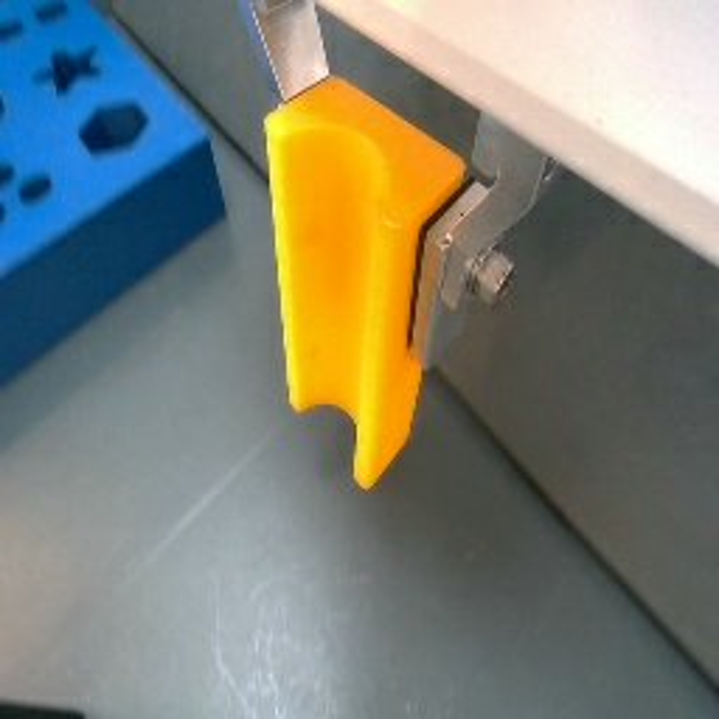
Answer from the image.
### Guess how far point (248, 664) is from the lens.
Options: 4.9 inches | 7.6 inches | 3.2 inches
7.6 inches

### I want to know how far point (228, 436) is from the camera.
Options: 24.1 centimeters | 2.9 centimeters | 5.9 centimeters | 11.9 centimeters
24.1 centimeters

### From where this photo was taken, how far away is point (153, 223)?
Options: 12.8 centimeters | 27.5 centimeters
27.5 centimeters

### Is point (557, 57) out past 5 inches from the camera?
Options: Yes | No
No

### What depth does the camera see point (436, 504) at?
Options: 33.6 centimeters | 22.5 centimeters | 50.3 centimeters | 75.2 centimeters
22.5 centimeters

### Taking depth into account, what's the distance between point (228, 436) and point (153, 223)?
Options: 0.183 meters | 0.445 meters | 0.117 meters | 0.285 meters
0.117 meters

